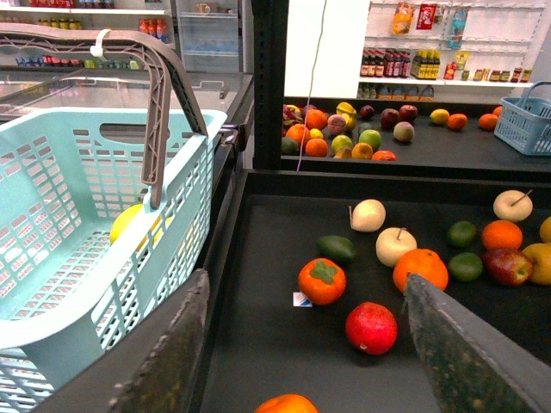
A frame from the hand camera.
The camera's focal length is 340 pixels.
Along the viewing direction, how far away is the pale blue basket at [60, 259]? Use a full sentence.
The distance from the camera to the pale blue basket at [60, 259] is 0.491 metres.
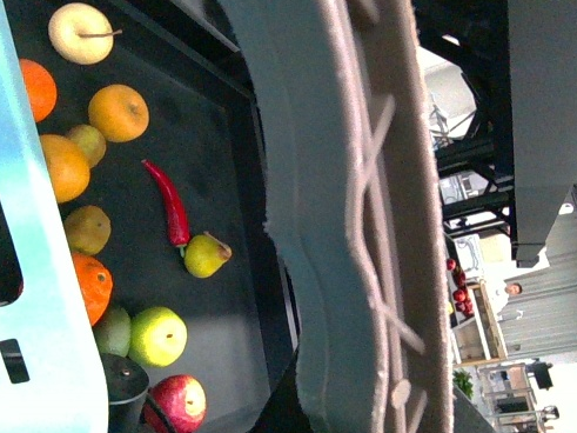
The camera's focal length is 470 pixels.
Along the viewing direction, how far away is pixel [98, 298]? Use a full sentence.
The distance from the camera to pixel [98, 298] is 0.517 metres.
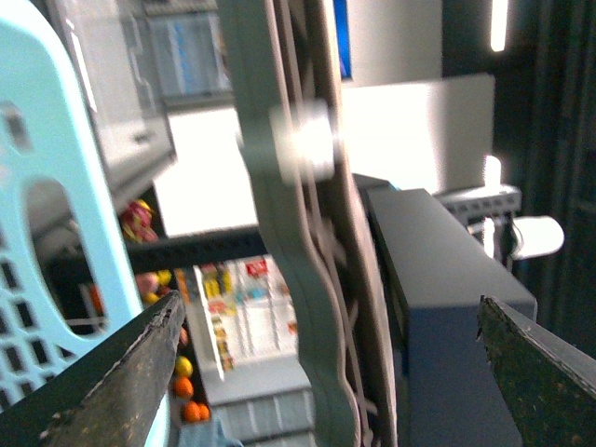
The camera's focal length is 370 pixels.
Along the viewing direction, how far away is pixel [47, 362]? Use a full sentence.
The distance from the camera to pixel [47, 362] is 0.249 metres.
